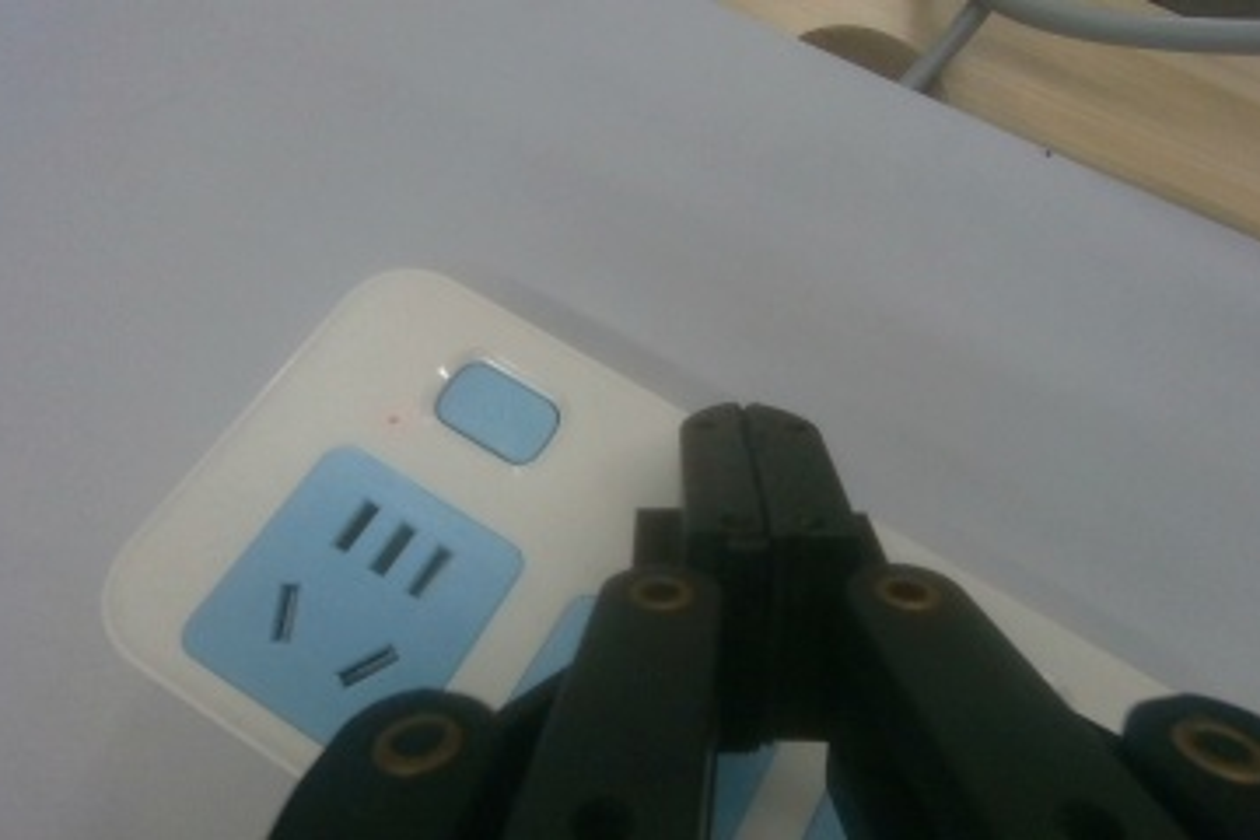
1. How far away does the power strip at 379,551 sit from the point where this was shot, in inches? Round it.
4 inches, roughly.
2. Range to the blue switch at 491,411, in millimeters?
It's about 116 millimeters away.
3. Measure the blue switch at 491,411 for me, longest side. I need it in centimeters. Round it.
2 centimeters end to end.
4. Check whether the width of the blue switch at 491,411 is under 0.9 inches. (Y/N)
Y
